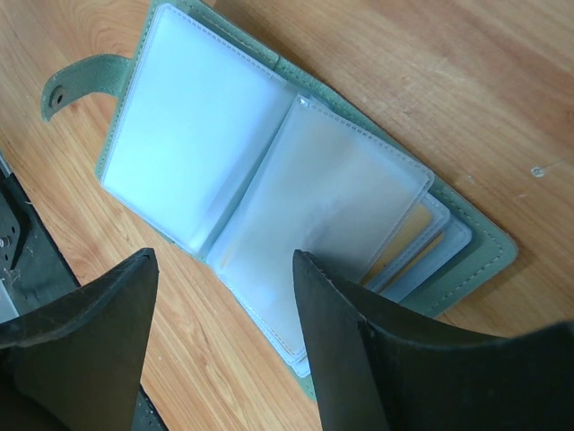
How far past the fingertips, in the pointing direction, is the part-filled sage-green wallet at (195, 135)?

Close to 42 millimeters.

